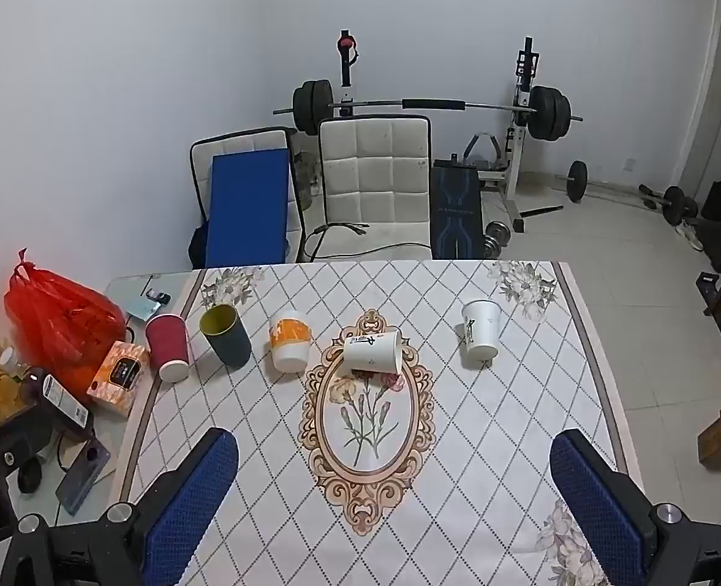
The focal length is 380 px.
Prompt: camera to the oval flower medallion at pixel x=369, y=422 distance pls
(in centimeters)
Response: It's 57.9 centimeters away.

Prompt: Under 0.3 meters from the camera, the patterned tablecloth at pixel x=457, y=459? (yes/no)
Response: No

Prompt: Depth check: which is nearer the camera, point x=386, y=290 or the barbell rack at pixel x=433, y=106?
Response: It looks like point x=386, y=290 is nearer.

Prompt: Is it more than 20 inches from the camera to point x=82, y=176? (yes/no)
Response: Yes

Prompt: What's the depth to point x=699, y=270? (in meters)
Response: The camera is 1.788 meters from point x=699, y=270.

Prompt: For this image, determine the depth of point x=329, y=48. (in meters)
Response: Somewhere near 1.963 meters.

